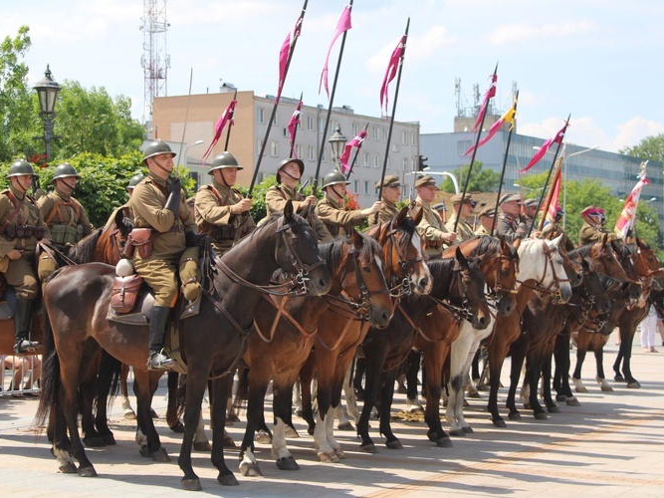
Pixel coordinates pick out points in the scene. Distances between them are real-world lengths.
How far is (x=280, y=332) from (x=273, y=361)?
343mm

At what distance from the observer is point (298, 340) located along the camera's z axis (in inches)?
459

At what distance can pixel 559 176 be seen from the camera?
893 inches

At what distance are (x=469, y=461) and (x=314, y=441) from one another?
202 centimetres

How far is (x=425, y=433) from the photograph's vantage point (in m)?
15.1

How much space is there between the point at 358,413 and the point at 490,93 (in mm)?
6055

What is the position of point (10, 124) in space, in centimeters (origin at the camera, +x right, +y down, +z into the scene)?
(-820, -319, 2678)

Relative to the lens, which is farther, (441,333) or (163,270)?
(441,333)

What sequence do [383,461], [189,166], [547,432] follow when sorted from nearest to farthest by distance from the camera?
[383,461] → [547,432] → [189,166]

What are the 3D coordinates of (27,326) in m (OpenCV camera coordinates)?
(-3.67, 0.93, 12.65)

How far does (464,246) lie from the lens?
15035 millimetres

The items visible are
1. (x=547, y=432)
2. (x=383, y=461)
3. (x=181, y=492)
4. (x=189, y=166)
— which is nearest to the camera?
(x=181, y=492)

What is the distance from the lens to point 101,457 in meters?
12.3

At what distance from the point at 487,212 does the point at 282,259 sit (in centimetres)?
891

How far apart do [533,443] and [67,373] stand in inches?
253

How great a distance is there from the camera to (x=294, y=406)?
17.9 metres

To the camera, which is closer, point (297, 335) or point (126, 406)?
point (297, 335)

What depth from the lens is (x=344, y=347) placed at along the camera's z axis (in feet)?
41.9

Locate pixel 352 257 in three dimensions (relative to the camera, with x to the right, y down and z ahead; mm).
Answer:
(236, 96, 11909)

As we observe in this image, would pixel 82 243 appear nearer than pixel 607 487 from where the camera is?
No

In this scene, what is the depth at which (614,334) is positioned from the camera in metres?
41.8

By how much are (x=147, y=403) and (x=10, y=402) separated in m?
6.21

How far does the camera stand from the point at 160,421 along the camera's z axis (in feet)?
52.1
